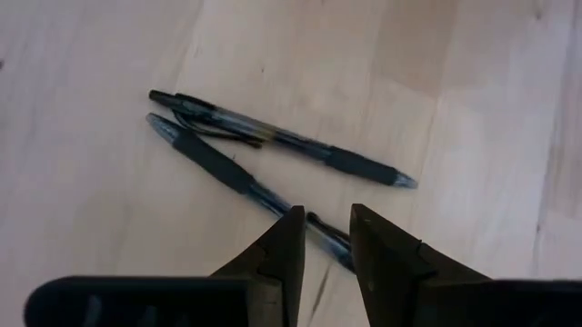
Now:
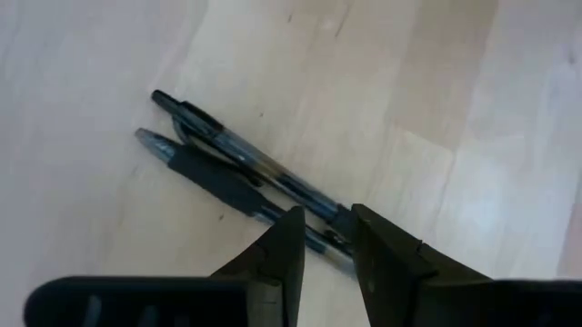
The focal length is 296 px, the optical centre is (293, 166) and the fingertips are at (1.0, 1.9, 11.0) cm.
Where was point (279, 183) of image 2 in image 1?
[275, 140]
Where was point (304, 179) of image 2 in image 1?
[297, 133]
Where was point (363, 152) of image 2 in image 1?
[351, 102]
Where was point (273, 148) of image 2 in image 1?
[272, 102]
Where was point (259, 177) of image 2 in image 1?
[256, 140]
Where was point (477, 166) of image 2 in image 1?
[458, 112]
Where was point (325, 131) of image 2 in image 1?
[315, 87]
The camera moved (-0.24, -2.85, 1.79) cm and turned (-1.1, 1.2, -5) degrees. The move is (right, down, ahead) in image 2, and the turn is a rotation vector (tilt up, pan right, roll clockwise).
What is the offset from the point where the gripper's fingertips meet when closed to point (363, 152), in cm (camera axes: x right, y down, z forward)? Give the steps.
In image 1: (351, 102)
Lens distortion: small
Without the rotation = (351, 102) rotated by (1.1, -1.2, 5) degrees = (350, 101)
Parallax in y = 101 - 152 = -51 px
Pixels from centre = 101 - 166 = -65 px
Depth = (focal length × move down - pixels from centre × move ahead) / parallax = (296 × (-2.85) - (-65) × 1.79) / (-51) = (-843.6 - (-116.35)) / (-51) = -727.25 / (-51) = 14.3 cm
Right of the camera = (x - centre x) × depth / focal length = (363 - 293) × 14.3 / 296 = 3.4 cm
Down from the camera = (y - centre y) × depth / focal length = (152 - 166) × 14.3 / 296 = -0.7 cm
Offset = (right, down, depth) - fingertips = (3.4, -0.7, 14.3) - (1.0, 1.9, 11.0) = (2.4, -2.6, 3.3) cm
If I closed now, would that point be between the fingertips? no
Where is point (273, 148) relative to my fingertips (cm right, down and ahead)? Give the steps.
In image 1: (272, 102)
Lens distortion: small
Without the rotation = (272, 102) rotated by (1.1, -1.2, 5) degrees = (272, 94)
Parallax in y = 94 - 148 = -54 px
Pixels from centre = 94 - 166 = -72 px
Depth = (focal length × move down - pixels from centre × move ahead) / parallax = (296 × (-2.85) - (-72) × 1.79) / (-54) = (-843.6 - (-128.88)) / (-54) = -714.72 / (-54) = 13.2 cm
Right of the camera = (x - centre x) × depth / focal length = (273 - 293) × 13.2 / 296 = -0.9 cm
Down from the camera = (y - centre y) × depth / focal length = (148 - 166) × 13.2 / 296 = -0.8 cm
Offset = (right, down, depth) - fingertips = (-0.9, -0.8, 13.2) - (1.0, 1.9, 11.0) = (-1.9, -2.7, 2.2) cm
If I closed now, would that point be between the fingertips? no
